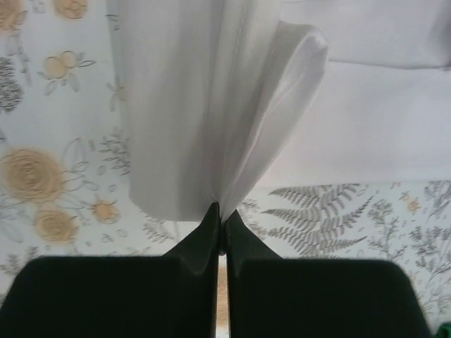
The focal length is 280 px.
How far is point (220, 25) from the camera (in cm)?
16.8
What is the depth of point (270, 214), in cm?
23.5
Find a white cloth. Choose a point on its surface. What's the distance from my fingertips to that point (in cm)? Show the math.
Where the fingertips would meet: pixel (223, 207), depth ~ 14.9 cm
White cloth: pixel (223, 77), depth ~ 17.2 cm
Ahead = object depth - fingertip depth = 17.2 - 14.9 = 2.3 cm
Right of the fingertips ~ 0.0 cm
Down from the fingertips ~ -7.8 cm
Distance = sqrt(ahead**2 + right**2 + down**2) = sqrt(2.3**2 + 0.0**2 + (-7.8)**2) = 8.1 cm
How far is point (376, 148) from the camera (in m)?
0.227
